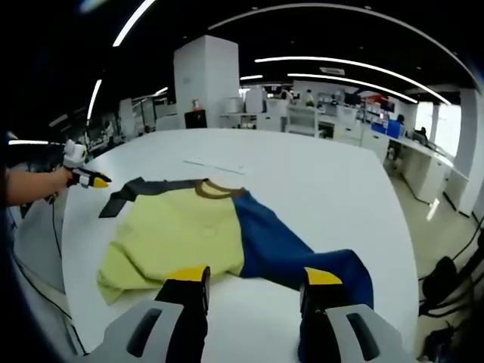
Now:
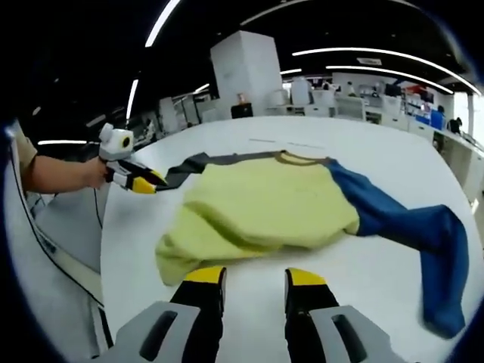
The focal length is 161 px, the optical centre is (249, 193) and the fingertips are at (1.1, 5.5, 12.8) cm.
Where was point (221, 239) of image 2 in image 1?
[136, 273]
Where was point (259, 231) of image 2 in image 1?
[157, 271]
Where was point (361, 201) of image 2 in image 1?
[254, 242]
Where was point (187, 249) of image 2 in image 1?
[113, 280]
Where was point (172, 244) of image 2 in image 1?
[104, 277]
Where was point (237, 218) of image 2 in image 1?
[144, 258]
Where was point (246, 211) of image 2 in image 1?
[153, 251]
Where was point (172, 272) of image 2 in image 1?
[108, 295]
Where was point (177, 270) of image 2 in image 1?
[111, 293]
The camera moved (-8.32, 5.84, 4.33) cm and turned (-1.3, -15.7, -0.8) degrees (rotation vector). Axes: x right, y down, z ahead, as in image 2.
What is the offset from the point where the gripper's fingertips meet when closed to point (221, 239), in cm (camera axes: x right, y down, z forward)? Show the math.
Match in image 1: (136, 273)
Lens distortion: too large to triangulate
Estimated depth ≈ 16.3 cm
Right of the camera ≈ -2.9 cm
Down from the camera ≈ 4.9 cm
From the fingertips = (right, down, depth) - fingertips = (-2.9, 4.9, 16.3) - (1.1, 5.5, 12.8) = (-4.0, -0.6, 3.5) cm
Would the fingertips close on that exact spot? no
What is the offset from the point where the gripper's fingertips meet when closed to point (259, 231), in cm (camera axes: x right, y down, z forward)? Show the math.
Match in image 1: (157, 271)
Lens distortion: too large to triangulate
Estimated depth ≈ 15.8 cm
Right of the camera ≈ 1.0 cm
Down from the camera ≈ 3.9 cm
From the fingertips = (right, down, depth) - fingertips = (1.0, 3.9, 15.8) - (1.1, 5.5, 12.8) = (-0.1, -1.6, 3.0) cm
Would the fingertips close on that exact spot? no
